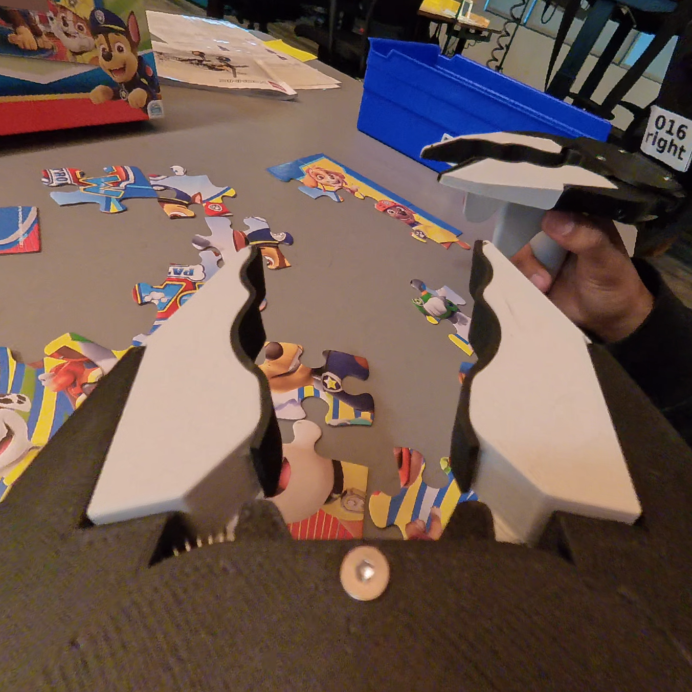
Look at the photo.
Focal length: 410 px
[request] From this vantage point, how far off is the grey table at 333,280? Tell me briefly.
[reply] About 28.1 cm from the camera.
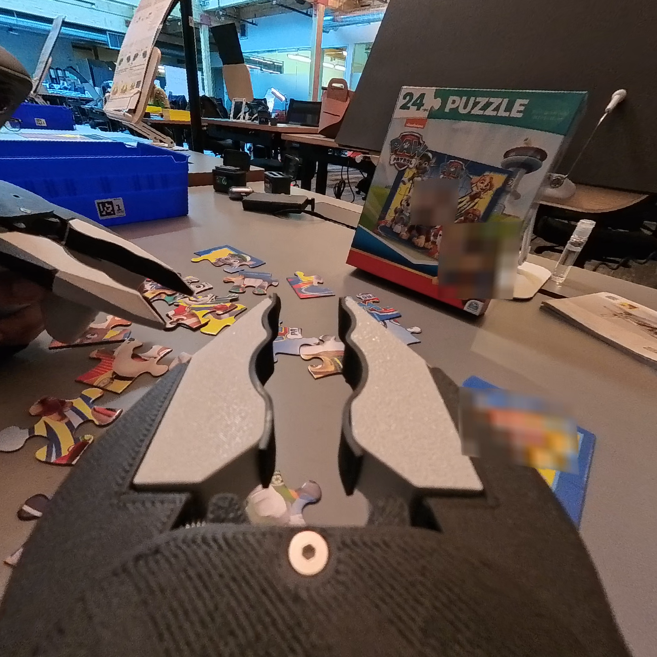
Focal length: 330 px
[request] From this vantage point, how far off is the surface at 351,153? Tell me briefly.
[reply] About 212.2 cm from the camera.
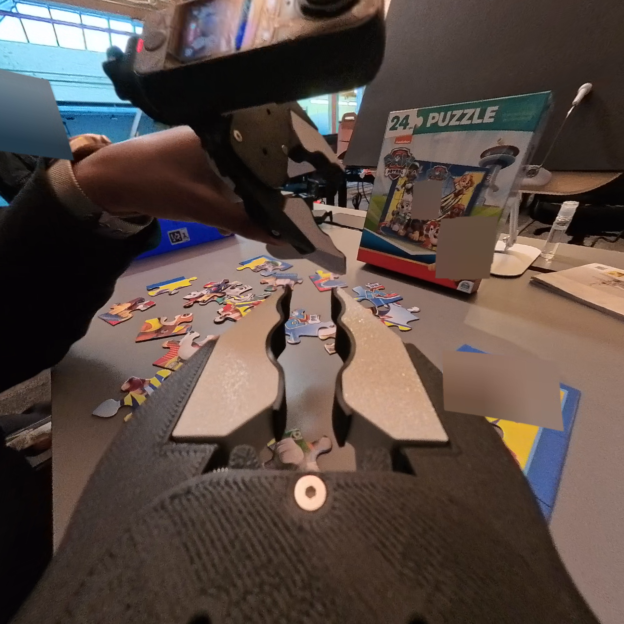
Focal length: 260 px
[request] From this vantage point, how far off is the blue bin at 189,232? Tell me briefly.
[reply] About 57.5 cm from the camera.
